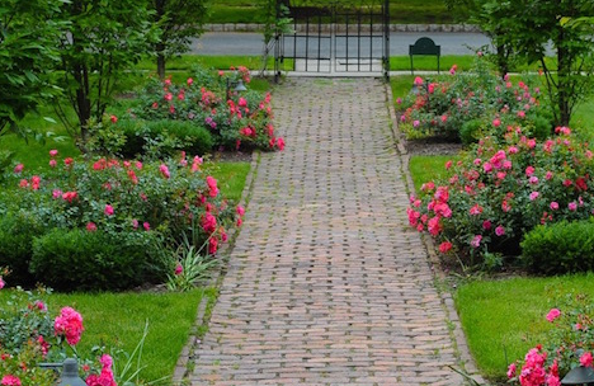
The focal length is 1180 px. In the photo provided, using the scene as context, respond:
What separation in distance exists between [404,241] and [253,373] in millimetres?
4020

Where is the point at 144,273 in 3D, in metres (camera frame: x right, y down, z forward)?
(-1.38, 0.73, 10.82)

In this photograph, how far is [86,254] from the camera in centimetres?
1030

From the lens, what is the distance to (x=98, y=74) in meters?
15.9

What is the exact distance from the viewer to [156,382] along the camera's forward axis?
7965mm

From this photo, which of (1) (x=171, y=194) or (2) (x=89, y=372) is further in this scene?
(1) (x=171, y=194)

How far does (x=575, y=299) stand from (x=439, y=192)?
4.59m

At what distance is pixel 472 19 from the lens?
62.1ft

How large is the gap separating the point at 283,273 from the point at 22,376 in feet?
17.4

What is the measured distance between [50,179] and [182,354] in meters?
4.10

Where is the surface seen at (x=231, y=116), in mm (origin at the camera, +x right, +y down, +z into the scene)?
(-926, -1093, 16860)

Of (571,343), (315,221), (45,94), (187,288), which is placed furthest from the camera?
(315,221)

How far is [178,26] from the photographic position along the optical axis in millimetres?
21976

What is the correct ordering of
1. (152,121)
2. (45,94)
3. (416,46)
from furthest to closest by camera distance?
(416,46)
(152,121)
(45,94)

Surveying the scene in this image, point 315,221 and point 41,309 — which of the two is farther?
point 315,221

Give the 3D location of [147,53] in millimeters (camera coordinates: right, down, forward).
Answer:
(-1875, -1753, 14975)

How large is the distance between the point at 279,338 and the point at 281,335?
6cm

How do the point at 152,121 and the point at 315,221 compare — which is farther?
the point at 152,121

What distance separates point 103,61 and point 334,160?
3.39m

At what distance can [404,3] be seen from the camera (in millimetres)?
35804

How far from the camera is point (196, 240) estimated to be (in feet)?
37.2

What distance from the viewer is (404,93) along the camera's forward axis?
2091 cm

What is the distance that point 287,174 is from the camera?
50.1ft
